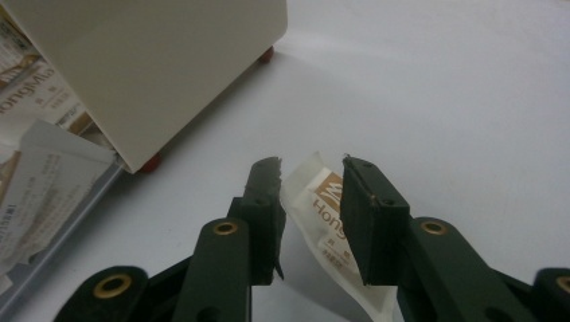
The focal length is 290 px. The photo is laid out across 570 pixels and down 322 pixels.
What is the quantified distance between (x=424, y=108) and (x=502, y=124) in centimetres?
4.4

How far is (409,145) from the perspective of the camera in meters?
0.167

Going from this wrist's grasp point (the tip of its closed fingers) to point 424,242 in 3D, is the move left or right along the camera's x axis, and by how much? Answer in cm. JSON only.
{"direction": "right", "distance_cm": 2.2}

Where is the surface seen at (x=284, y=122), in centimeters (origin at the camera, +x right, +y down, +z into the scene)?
(0.0, -2.4, 18.5)

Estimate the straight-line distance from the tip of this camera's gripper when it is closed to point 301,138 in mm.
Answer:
66

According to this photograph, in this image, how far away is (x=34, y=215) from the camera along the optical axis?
11.2 cm

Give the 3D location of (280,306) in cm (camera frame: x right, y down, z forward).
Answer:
(-0.2, 5.9, 11.8)

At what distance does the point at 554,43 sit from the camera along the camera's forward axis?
221mm

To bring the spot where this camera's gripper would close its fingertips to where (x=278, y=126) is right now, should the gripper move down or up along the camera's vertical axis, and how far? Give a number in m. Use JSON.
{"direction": "up", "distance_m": 0.028}

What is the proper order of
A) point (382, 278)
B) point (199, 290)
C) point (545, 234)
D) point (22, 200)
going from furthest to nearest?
point (545, 234) > point (22, 200) > point (382, 278) > point (199, 290)

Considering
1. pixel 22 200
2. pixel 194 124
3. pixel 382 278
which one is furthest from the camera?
pixel 194 124

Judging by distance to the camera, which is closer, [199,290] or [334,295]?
[199,290]

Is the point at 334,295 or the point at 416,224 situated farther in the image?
the point at 334,295

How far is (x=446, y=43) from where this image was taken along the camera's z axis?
229 mm

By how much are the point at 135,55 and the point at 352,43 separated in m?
0.173

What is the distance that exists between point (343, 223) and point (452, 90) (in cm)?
14.9

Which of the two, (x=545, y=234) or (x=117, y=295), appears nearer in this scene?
(x=117, y=295)

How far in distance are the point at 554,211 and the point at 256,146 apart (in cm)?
15.2

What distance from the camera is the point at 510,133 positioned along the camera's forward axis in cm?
16.8

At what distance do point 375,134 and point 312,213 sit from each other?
0.280 ft

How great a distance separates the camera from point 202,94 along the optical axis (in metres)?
0.166

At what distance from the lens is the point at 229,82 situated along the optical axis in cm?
18.3

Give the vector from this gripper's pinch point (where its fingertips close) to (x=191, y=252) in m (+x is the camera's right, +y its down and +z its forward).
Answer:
(-0.052, 0.036, 0.023)

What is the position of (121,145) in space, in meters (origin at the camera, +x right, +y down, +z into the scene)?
(-0.074, -0.007, 0.131)

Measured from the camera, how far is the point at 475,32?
9.32 inches

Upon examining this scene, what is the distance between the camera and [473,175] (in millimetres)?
152

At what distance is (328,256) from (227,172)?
0.280 feet
